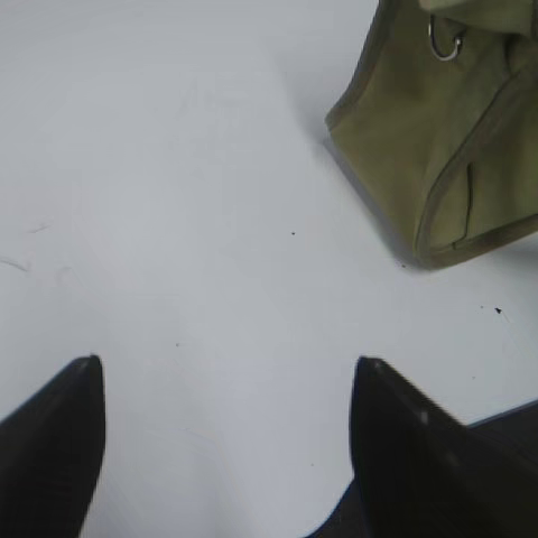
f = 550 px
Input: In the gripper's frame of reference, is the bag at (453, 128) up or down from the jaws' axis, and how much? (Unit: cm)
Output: 2.2 cm up
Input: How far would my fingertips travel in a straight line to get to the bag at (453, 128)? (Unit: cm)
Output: ~27.8 cm
